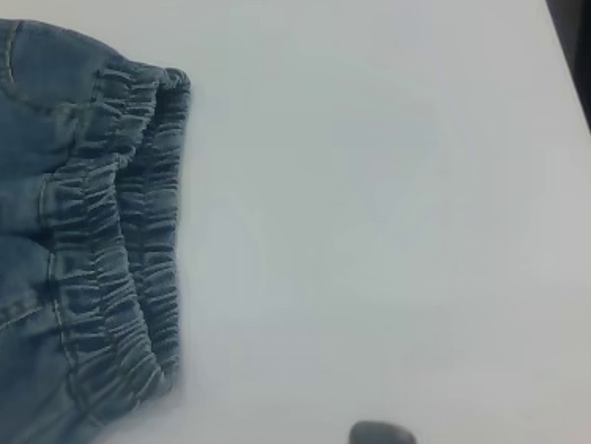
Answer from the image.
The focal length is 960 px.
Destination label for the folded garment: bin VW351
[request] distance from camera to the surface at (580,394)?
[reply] 43.9 cm
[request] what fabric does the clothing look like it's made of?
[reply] It looks like denim.
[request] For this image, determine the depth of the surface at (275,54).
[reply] 57.4 cm
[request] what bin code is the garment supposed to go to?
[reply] VW351
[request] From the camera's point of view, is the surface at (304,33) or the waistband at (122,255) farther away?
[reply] the surface at (304,33)
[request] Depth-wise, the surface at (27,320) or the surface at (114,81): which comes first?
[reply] the surface at (27,320)
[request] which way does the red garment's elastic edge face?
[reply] The garment is blue, not red, and its elastic edge faces right.
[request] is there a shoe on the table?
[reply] No, no shoe there.
